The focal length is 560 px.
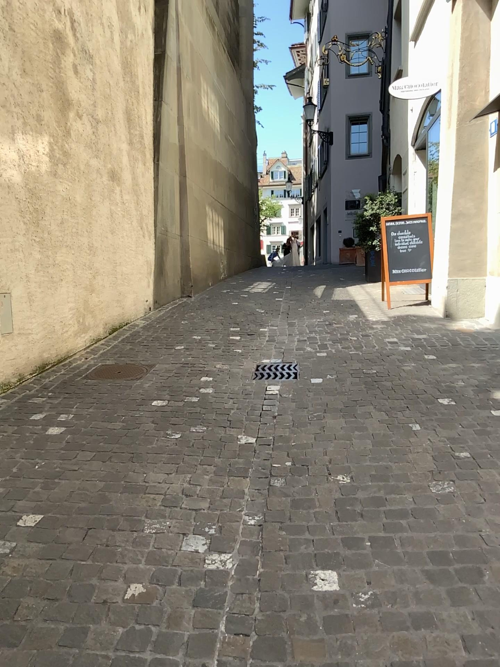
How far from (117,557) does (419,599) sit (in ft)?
3.67

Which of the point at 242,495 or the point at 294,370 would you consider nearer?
the point at 242,495

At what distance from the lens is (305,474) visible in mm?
2811

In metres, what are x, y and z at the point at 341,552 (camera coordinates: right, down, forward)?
(0.35, 0.86, 2.16)

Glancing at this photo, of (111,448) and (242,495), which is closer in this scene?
(242,495)

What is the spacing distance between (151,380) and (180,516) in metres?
2.07

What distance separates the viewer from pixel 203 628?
1.80 meters

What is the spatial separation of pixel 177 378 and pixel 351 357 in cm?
156

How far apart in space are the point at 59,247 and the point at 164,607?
12.0 feet

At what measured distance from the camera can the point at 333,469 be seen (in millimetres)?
2844

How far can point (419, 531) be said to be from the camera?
2260mm

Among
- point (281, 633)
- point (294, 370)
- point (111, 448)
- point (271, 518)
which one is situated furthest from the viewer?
point (294, 370)

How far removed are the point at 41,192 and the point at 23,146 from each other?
40cm

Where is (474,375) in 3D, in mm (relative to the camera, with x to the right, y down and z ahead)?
(1680, 329, 4188)

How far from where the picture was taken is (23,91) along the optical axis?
173 inches

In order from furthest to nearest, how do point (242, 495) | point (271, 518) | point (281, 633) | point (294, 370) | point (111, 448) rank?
1. point (294, 370)
2. point (111, 448)
3. point (242, 495)
4. point (271, 518)
5. point (281, 633)

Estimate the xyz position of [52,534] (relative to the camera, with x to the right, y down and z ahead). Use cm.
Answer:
(-82, 84, 230)

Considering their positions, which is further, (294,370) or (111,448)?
(294,370)

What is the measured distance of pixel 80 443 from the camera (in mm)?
3189

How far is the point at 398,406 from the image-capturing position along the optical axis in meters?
3.66

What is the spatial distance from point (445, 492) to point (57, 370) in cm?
334

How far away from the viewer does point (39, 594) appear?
76.9 inches

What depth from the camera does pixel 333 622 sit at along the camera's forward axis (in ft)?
5.92
